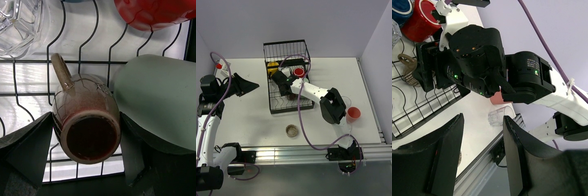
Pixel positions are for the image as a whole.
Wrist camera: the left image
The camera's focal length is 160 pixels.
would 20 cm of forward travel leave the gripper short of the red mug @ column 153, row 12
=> no
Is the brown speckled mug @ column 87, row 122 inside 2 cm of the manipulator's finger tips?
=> no
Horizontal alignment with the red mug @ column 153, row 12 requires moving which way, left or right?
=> right
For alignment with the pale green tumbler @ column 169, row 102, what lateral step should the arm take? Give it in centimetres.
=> right: 6.1 cm
